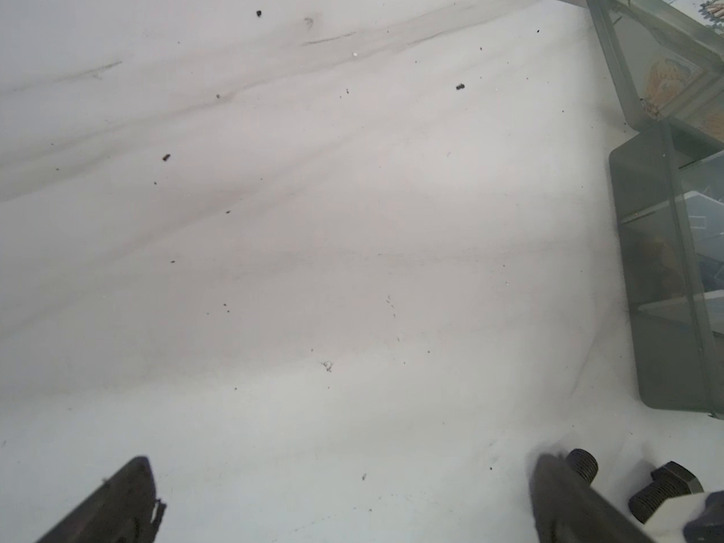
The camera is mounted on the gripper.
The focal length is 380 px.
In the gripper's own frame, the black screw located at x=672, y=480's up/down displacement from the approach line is 129 mm down.
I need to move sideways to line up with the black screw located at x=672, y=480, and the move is 199 mm right.
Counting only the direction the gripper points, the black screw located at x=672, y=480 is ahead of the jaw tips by 89 mm.
